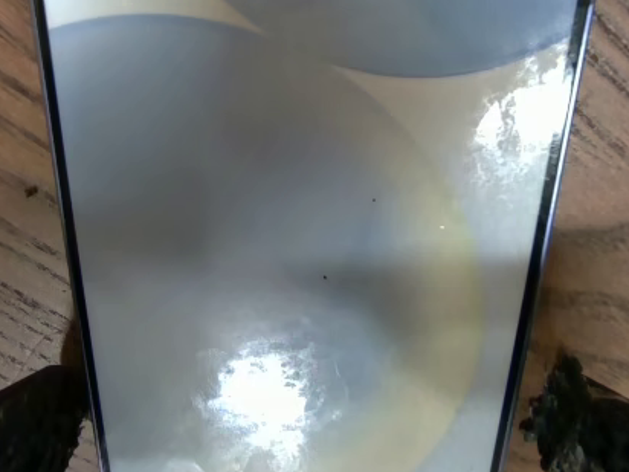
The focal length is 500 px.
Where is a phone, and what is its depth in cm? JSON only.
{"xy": [309, 92], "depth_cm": 7.6}
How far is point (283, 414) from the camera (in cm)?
9.5
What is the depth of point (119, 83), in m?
0.08
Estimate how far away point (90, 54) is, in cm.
7.5
